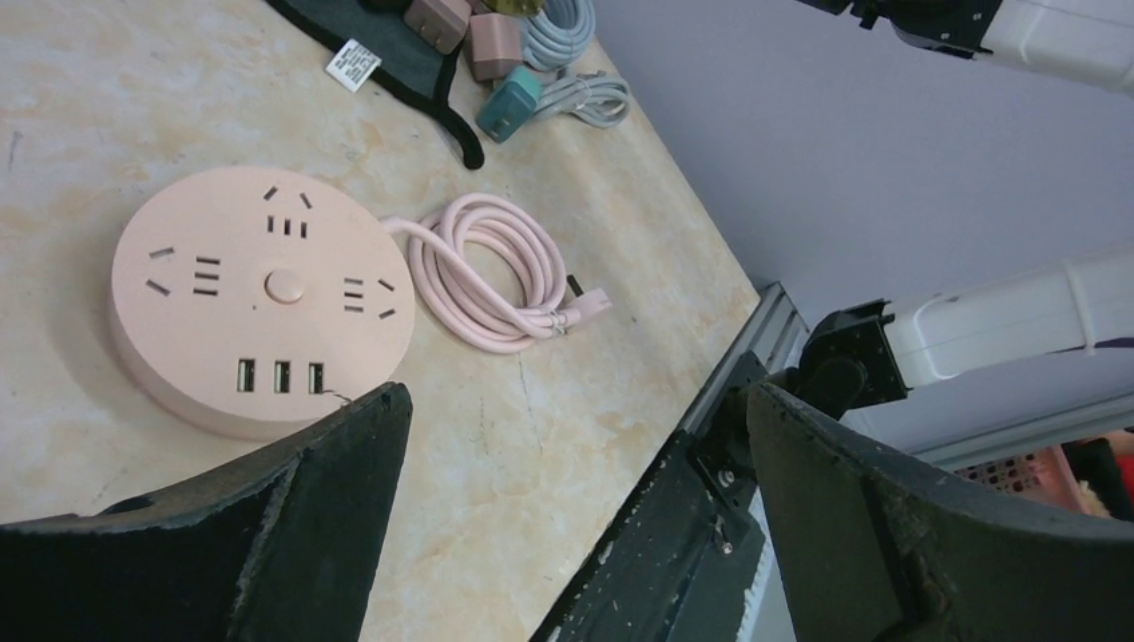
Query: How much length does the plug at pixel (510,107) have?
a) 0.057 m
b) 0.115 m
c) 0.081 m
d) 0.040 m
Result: a) 0.057 m
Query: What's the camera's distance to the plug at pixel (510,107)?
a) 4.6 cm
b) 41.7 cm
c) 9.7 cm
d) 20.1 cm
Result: b) 41.7 cm
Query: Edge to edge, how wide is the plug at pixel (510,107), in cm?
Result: 3.0 cm
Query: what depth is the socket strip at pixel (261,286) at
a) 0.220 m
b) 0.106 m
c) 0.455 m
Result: a) 0.220 m
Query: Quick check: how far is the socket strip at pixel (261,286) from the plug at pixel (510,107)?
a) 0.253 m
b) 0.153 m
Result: a) 0.253 m
